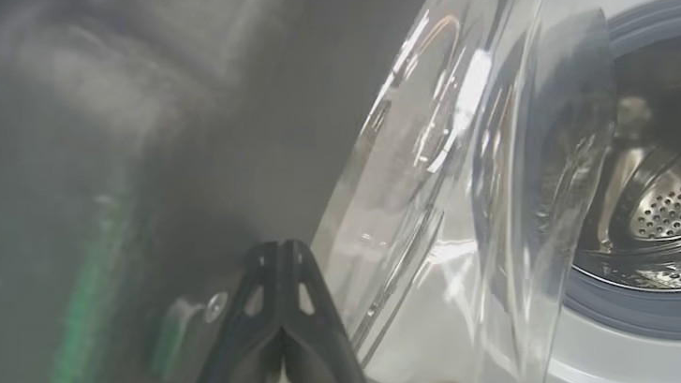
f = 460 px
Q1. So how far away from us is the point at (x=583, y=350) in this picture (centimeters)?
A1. ~54.4 cm.

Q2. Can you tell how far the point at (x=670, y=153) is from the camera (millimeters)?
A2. ~468 mm.

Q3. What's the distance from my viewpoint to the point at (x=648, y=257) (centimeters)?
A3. ~50.2 cm.

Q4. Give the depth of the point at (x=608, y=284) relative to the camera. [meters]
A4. ~0.520 m.

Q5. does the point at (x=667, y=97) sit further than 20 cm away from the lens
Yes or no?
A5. Yes.

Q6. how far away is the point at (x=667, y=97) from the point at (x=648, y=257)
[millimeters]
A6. ~164 mm.

